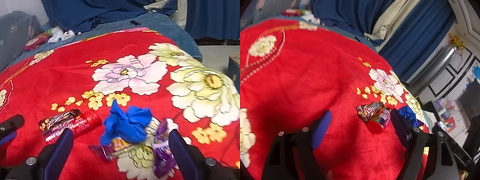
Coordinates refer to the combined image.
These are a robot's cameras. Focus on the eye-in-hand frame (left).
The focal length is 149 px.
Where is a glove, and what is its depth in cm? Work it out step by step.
Position in the image: (127, 125)
Endpoints: (104, 121), (145, 131)
Apparent span = √((145 - 104)² + (131 - 121)²) = 42 px
Physical span ≈ 5.2 cm
Depth = focal length × physical span / apparent span = 149 × 5.2 / 42 = 18.4 cm
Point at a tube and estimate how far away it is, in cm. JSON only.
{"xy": [86, 122], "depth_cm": 22.1}
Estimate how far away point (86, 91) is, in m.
0.310
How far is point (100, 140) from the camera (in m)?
0.214
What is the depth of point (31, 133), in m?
0.232
